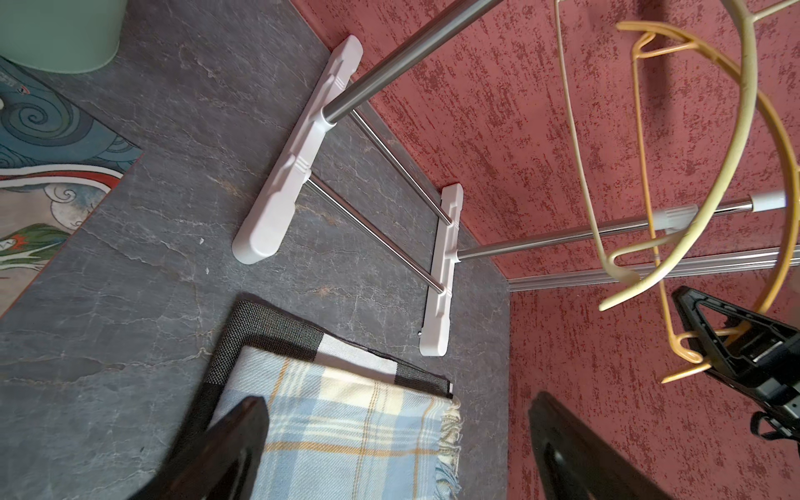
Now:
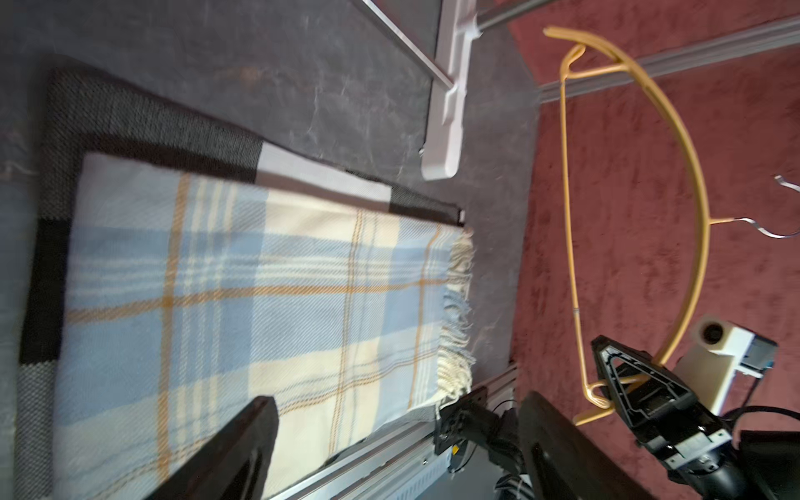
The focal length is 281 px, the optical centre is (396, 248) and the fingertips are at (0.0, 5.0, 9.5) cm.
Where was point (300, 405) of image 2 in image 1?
out of view
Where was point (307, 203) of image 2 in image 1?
[344, 377]
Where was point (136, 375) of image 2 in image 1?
out of view
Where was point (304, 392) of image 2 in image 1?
out of view
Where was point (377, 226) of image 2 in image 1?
[387, 396]
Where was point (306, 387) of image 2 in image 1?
out of view
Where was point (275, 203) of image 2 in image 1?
[326, 377]
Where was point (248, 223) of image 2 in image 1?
[309, 391]
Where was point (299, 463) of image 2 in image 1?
out of view
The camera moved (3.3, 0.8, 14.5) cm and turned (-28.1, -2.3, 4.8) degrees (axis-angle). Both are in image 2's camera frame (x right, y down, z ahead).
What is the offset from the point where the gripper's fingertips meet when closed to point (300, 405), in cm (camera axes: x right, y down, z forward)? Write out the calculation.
Same point in image 1: out of view, so can't triangulate
Depth: about 26.5 cm
Right of the camera: about -9.1 cm
Down from the camera: about 13.9 cm
Offset = (right, down, depth) - fingertips = (-9.1, 13.9, 26.5) - (0.0, 5.0, 9.5) = (-9.1, 8.9, 17.0) cm
Between the fingers? no
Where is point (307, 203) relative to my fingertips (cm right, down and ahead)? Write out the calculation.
Same point in image 1: (344, 377)
Lens distortion: small
Without the rotation = (344, 377) rotated by (28.1, 2.3, -4.8) degrees = (364, 234)
Shift in x = 364 - 307 = 57 px
Pixels from centre = 364 - 396 = -32 px
Depth = (focal length * move right - pixels from centre * move ahead) / shift = (281 * 3.3 - (-32) * 14.5) / 57 = (927.3 - (-464)) / 57 = 1391.3 / 57 = 24.4 cm
Right of the camera: about -7.8 cm
Down from the camera: about -3.6 cm
Offset = (right, down, depth) - fingertips = (-7.8, -3.6, 24.4) - (0.0, 5.0, 9.5) = (-7.8, -8.6, 14.9) cm
Between the fingers? no
